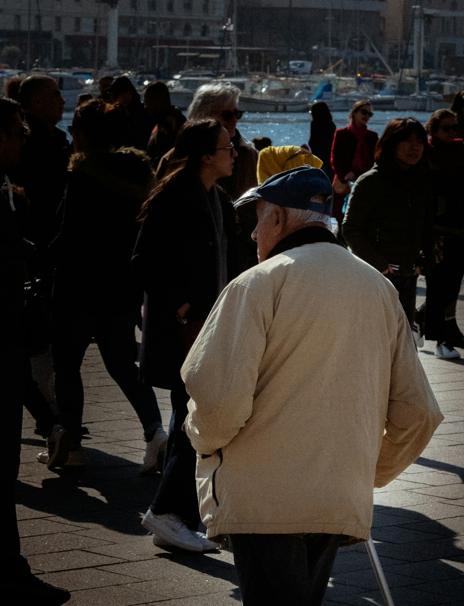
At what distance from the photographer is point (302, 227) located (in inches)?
215

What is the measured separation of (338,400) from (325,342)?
0.49 ft

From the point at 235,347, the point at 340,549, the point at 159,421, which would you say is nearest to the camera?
the point at 235,347

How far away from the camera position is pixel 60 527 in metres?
8.75

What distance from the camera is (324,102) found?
88.0 ft

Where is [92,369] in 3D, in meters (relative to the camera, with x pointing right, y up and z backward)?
(-1.01, -0.48, -14.99)

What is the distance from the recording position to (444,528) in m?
8.90

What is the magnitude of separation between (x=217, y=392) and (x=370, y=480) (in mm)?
528

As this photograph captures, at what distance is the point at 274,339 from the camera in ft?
16.8

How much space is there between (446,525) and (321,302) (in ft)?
13.2

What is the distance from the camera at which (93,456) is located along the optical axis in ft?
35.7

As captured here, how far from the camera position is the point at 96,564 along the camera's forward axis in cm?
799

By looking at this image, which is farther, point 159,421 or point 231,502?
point 159,421

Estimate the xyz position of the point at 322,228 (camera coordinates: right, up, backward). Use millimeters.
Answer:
(236, 195, -5446)

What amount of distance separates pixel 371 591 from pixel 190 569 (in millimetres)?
796

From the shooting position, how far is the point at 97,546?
8348 mm

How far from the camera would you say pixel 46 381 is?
12.1 metres

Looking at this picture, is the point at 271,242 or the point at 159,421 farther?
the point at 159,421

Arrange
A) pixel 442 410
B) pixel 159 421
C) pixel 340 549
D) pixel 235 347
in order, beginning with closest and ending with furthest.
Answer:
pixel 235 347 → pixel 340 549 → pixel 159 421 → pixel 442 410

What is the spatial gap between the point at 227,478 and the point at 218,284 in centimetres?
331

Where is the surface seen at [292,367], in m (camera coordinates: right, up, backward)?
(0.15, -0.16, -5.12)

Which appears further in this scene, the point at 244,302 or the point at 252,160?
the point at 252,160

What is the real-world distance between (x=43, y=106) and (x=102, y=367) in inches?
138
